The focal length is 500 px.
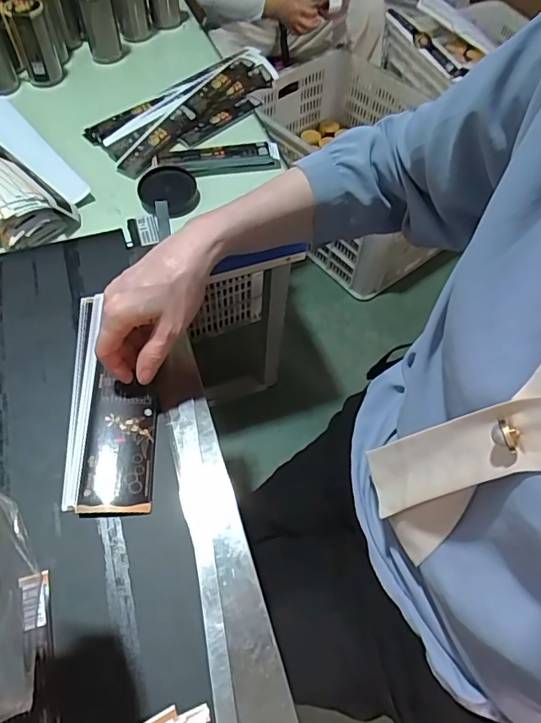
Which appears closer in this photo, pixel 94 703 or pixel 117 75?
pixel 94 703

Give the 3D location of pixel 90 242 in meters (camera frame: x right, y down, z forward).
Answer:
(-0.221, -0.146, 0.600)

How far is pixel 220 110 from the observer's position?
878 millimetres

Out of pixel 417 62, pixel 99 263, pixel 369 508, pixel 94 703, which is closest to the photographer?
pixel 94 703

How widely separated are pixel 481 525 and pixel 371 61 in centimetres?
158.0

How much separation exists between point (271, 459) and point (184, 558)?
76.8 cm

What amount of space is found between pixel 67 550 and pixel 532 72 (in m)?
0.478

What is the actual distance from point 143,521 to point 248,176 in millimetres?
587

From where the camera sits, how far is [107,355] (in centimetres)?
43.9

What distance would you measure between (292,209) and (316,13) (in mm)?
1101

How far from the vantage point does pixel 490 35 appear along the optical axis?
168.3 centimetres

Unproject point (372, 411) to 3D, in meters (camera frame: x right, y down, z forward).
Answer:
(0.114, 0.055, 0.572)

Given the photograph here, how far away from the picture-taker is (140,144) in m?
0.809

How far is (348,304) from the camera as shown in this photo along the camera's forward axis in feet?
4.610

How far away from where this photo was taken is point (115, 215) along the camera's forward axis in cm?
74.2

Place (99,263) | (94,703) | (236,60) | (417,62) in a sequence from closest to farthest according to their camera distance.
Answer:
(94,703) → (99,263) → (236,60) → (417,62)

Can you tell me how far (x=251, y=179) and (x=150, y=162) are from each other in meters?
0.166

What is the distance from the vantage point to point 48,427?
0.480 m

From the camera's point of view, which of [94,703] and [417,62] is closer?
[94,703]

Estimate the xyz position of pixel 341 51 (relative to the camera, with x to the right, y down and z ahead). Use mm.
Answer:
(204, -896, 1442)

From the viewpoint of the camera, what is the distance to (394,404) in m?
0.553

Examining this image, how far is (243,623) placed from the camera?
0.398m

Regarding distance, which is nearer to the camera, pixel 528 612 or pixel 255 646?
pixel 528 612
